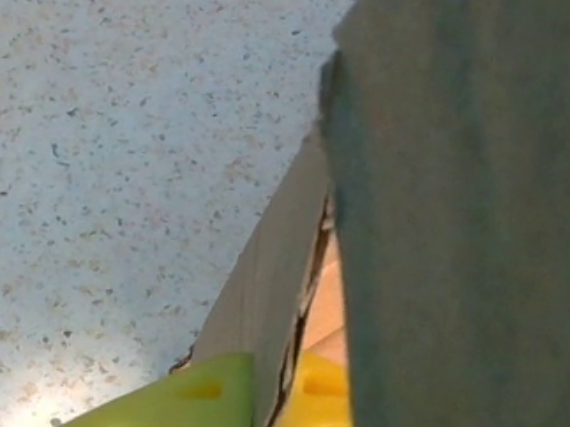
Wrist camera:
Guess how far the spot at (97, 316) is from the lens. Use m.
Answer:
0.247 meters.
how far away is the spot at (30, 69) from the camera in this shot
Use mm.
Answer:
281 millimeters.
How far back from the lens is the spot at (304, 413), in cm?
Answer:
7.6 centimeters.
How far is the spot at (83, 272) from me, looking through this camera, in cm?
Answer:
25.2 centimeters.
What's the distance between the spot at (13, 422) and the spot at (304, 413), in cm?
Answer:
18.3 centimeters.
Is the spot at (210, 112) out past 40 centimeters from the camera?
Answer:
No.
